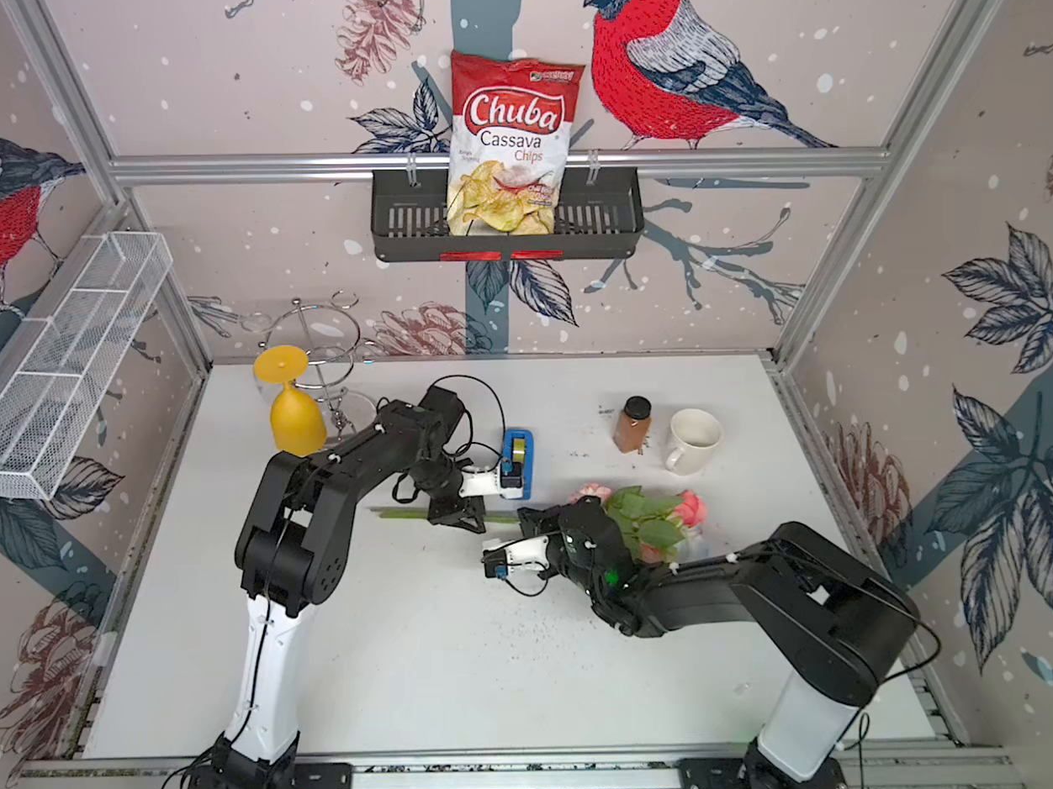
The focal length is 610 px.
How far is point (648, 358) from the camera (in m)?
1.282
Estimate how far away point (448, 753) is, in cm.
79.6
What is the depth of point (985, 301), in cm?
77.8
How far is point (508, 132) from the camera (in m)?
0.847
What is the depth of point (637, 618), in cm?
69.1
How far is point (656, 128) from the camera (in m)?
0.942
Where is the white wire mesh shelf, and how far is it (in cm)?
(23, 440), 71.7 cm
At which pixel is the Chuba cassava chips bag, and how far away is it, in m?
(509, 120), 0.844 m
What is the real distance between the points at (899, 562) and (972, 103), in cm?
67.7
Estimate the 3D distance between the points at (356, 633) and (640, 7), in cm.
95.4
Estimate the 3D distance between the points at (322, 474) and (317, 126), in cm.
59.0
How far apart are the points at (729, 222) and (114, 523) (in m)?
1.146
